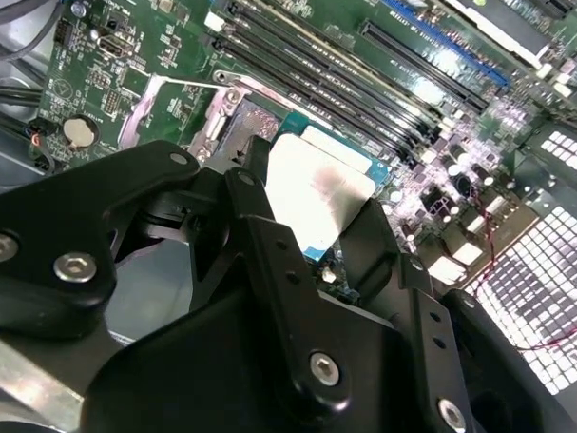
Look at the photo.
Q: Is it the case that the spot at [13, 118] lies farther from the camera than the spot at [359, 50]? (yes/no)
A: Yes
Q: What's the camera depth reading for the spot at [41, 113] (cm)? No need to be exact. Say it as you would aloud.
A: Twenty-five centimetres
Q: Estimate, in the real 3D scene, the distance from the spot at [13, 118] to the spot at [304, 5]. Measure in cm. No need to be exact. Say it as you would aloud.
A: Twenty-two centimetres
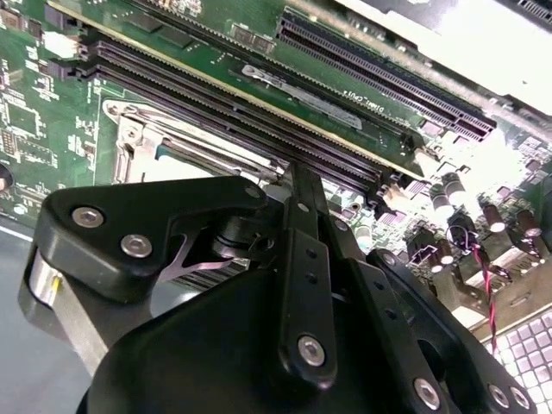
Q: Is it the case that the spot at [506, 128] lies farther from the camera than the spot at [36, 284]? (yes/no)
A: Yes
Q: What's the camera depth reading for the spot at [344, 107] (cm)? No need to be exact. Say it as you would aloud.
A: Thirteen centimetres
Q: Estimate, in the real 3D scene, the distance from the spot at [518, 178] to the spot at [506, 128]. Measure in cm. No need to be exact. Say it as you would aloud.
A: Three centimetres
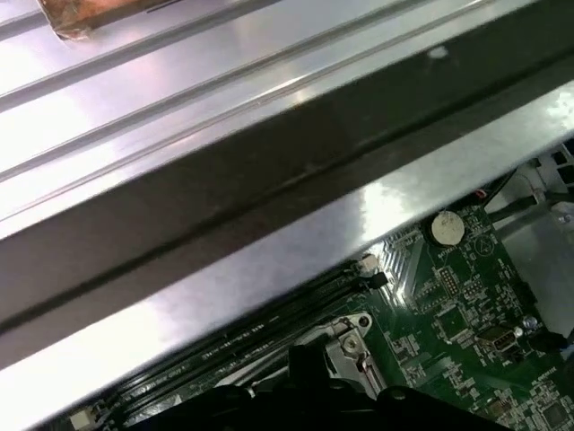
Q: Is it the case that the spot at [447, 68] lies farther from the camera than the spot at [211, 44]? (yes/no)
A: No
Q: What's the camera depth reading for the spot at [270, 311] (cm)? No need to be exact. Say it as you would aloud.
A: Nineteen centimetres
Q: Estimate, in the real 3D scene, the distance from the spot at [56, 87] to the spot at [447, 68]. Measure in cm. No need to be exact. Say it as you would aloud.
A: Twenty-three centimetres
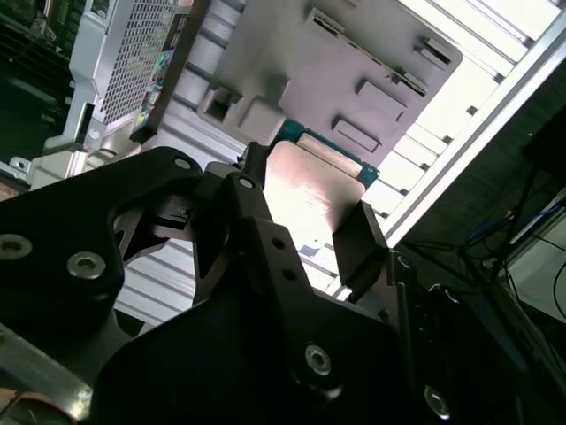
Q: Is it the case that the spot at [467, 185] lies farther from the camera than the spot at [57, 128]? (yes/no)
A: Yes
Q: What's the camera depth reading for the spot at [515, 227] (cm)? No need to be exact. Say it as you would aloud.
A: One hundred sixteen centimetres
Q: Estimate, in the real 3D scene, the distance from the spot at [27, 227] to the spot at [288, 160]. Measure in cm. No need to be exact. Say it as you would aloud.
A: Nine centimetres
